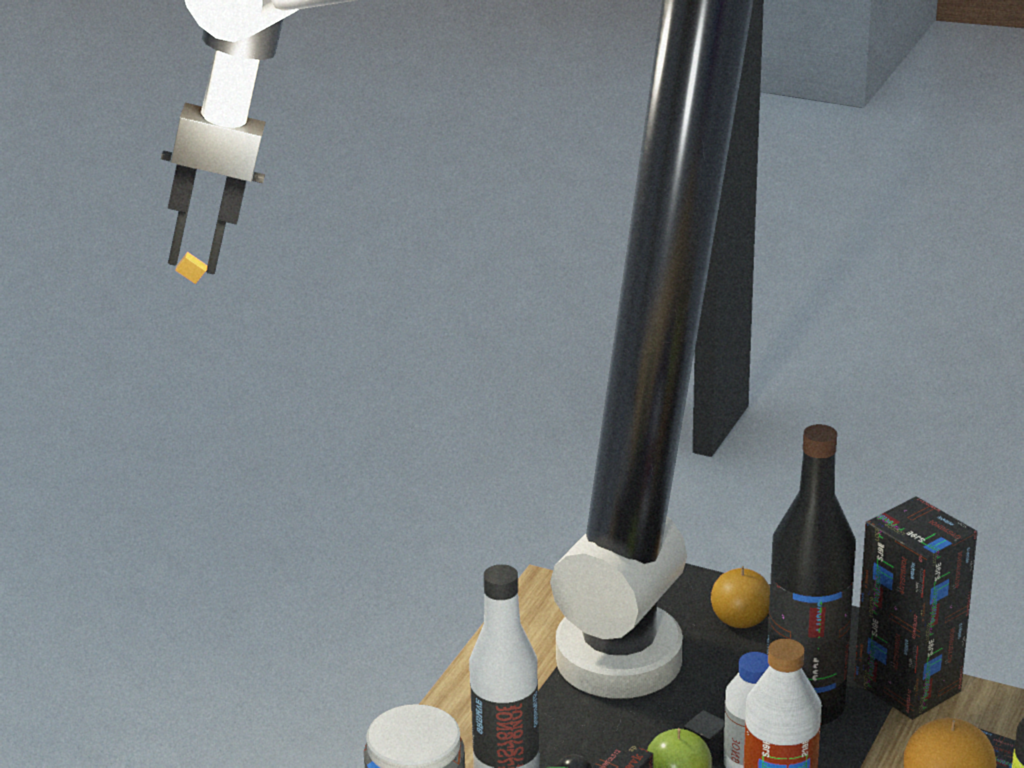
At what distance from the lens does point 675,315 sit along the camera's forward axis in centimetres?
189.6

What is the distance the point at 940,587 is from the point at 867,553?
2.95 inches

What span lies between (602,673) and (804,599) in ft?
0.720

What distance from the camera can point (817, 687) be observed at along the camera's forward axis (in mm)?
2039

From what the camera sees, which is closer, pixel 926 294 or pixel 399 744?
pixel 399 744

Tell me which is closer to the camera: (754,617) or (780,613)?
(780,613)

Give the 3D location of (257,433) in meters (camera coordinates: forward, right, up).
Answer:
(3.694, -0.429, -0.083)

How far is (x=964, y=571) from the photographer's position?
6.628ft

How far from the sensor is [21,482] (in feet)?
11.741

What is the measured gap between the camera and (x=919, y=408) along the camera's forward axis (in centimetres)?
371.6

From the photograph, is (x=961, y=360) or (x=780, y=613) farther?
(x=961, y=360)

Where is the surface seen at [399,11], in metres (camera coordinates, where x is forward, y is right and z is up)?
(5.392, -0.276, 0.916)

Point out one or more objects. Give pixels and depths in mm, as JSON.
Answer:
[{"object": "bottle", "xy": [782, 713], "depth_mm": 1854}, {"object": "box", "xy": [914, 606], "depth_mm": 2008}]

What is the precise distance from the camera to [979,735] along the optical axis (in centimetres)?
194.2

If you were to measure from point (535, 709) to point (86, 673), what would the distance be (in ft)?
4.437

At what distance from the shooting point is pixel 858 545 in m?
3.370

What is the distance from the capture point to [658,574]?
206.8cm

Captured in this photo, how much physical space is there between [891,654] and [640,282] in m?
0.454
